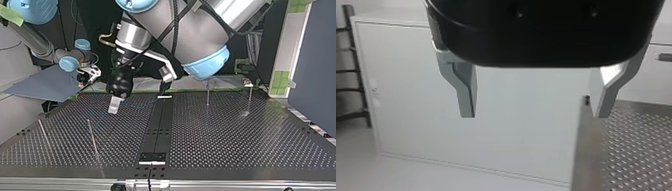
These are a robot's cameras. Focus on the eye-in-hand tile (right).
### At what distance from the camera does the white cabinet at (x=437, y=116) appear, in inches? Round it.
~61 in

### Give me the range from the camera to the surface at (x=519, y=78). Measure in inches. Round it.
~54 in

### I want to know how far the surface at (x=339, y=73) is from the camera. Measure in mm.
~1862 mm

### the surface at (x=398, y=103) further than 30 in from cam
yes

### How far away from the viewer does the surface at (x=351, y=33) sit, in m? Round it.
~1.74 m

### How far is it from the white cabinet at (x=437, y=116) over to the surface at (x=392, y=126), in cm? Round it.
~27 cm

